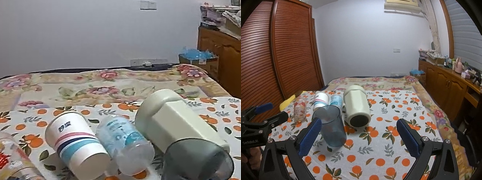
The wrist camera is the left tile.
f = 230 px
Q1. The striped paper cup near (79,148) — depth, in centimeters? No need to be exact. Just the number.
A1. 29

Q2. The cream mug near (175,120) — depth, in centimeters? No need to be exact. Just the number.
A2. 31

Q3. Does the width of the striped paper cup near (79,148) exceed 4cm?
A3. Yes

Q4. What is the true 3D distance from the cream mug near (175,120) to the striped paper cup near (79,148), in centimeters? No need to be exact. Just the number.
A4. 14

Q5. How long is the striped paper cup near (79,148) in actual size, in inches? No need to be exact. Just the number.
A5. 4

